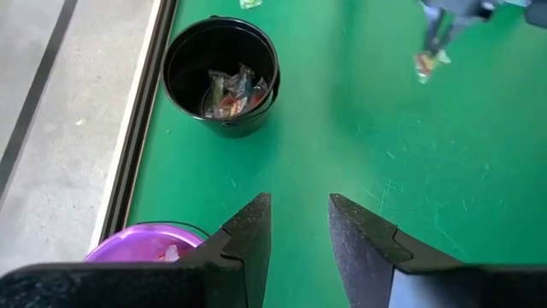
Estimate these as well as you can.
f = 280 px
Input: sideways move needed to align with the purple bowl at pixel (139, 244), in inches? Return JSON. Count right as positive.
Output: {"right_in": -6.1}
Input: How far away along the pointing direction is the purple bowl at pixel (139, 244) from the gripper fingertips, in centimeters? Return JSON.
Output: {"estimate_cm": 14.7}
